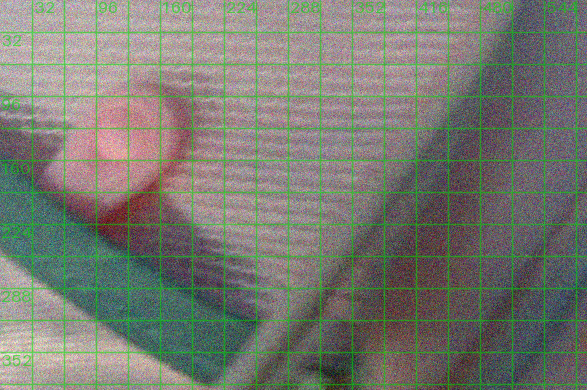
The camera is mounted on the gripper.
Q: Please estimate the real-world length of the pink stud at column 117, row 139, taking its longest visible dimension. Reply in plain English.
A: Around 2.0 centimeters, longest side.
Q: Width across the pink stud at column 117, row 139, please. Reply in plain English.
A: It measures about 1.4 centimeters.
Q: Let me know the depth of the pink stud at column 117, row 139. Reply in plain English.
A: It's 8.2 centimeters away.
